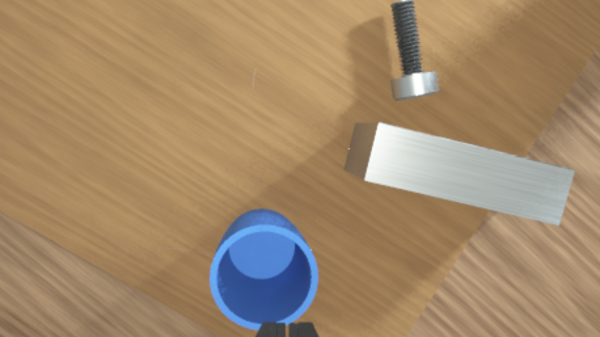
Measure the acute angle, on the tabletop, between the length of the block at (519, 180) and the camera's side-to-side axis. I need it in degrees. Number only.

13

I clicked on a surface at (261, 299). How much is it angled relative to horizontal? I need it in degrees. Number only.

87

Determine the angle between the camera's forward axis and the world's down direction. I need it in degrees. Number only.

7

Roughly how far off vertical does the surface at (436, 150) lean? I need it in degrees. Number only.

90

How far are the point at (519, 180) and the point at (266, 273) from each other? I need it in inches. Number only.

5

